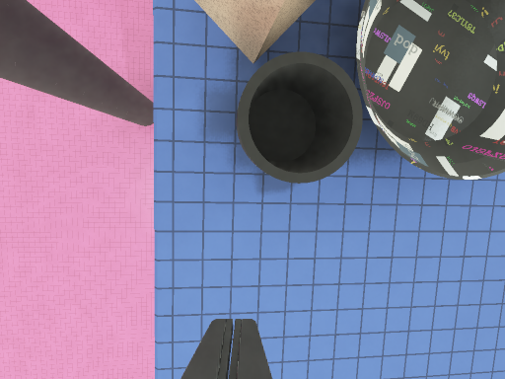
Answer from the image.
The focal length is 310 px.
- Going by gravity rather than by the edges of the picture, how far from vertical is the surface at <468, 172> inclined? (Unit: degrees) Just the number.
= 31
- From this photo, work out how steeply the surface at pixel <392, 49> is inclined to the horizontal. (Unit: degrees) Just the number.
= 0
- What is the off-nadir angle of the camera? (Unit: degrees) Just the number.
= 11
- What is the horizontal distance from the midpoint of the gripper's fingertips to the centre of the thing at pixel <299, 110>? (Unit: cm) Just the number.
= 7.7
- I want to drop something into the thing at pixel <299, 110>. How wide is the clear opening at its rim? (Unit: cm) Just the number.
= 4.6
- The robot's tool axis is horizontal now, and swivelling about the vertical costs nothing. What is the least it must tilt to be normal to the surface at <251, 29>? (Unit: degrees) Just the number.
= 0
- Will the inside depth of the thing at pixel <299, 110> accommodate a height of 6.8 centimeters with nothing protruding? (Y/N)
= N
